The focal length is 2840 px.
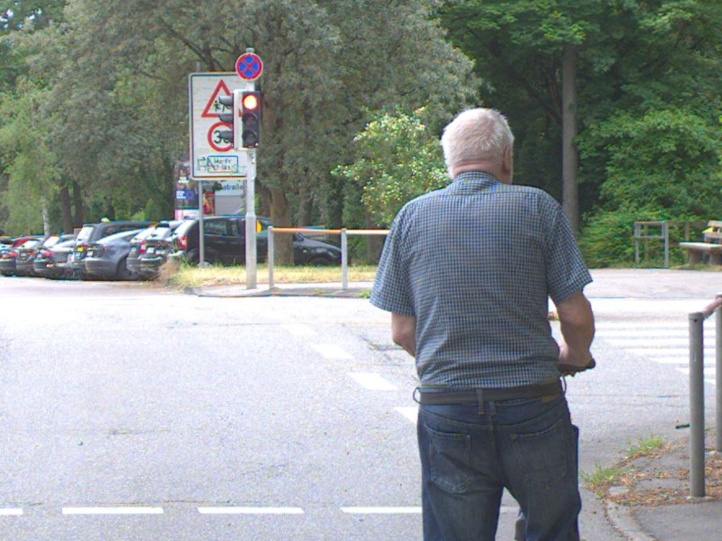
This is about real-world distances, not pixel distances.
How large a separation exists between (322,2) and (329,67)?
1.26 meters

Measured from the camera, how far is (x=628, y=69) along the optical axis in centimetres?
6431

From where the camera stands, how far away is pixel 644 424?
19856 mm

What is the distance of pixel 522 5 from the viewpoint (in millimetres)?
60768

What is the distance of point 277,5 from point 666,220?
12.5 m

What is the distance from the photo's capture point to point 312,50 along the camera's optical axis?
5132 cm

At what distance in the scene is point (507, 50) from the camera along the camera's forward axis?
63819 mm

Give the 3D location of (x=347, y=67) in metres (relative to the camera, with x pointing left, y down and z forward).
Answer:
(0.25, -3.63, 51.03)

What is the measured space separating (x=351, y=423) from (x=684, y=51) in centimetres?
4352

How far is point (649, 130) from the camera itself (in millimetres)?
60639

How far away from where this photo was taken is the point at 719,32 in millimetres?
62002

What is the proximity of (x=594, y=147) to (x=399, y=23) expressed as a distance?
37.4 ft

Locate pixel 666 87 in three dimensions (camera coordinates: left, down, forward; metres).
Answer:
(-6.63, -3.96, 61.61)

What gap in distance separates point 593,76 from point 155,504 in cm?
4847

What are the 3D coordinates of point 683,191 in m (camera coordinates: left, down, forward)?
(-6.81, -1.64, 59.91)

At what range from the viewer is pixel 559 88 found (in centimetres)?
6397

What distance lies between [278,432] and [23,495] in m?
4.01

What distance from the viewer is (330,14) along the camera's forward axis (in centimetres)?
5093
